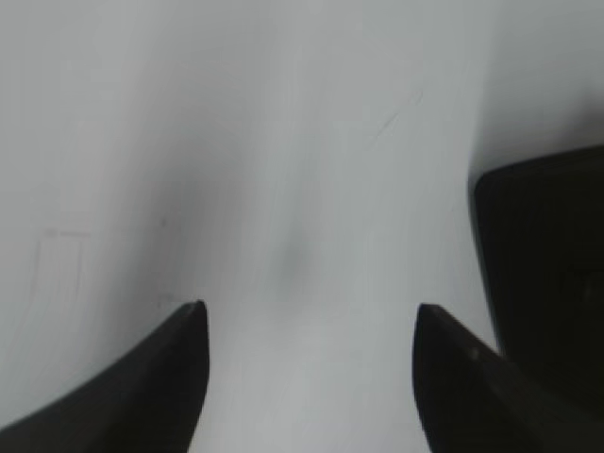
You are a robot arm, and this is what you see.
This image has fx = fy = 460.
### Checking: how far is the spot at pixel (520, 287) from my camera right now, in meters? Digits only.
0.280

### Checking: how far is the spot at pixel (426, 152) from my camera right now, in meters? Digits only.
0.308

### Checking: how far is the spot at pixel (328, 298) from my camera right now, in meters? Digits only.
0.293

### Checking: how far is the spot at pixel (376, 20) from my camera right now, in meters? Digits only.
0.313

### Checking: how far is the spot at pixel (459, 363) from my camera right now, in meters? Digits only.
0.089

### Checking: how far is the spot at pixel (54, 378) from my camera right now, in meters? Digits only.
0.274

